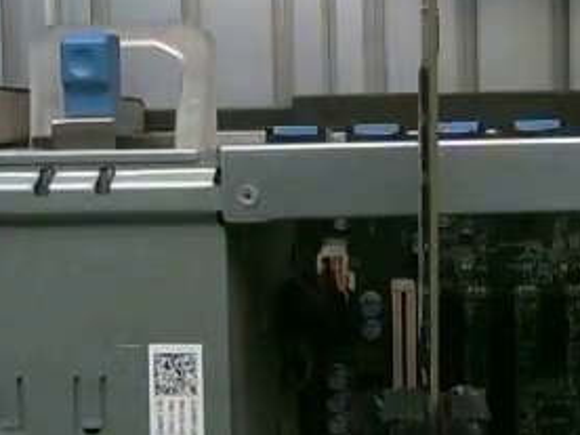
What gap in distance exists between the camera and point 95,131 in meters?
0.200

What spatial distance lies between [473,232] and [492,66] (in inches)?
2.82

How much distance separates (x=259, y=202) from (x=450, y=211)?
0.043 metres

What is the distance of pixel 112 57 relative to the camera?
0.660 ft

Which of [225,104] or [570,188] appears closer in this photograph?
[570,188]

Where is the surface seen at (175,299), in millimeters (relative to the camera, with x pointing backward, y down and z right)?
(-201, 19, -26)

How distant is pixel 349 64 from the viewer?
13.76 inches

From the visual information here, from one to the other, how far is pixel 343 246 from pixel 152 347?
14.8 centimetres

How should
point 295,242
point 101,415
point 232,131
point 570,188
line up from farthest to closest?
point 232,131
point 295,242
point 101,415
point 570,188

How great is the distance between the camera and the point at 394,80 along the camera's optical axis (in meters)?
0.348

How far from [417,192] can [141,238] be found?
6.5 cm

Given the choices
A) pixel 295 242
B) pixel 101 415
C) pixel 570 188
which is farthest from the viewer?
pixel 295 242

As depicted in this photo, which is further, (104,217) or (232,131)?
(232,131)

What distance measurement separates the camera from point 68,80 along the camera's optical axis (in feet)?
0.657

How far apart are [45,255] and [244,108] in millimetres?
167

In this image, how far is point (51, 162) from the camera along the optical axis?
0.199 m

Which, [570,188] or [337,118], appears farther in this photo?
[337,118]

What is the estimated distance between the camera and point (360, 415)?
0.346 metres

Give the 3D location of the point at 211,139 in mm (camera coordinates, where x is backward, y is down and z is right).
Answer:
(-219, -21, -20)

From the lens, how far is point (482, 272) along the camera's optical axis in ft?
1.101

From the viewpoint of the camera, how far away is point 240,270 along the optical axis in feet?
0.694

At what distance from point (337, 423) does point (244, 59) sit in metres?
0.156

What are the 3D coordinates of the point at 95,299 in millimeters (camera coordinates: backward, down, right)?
(-203, 19, -45)
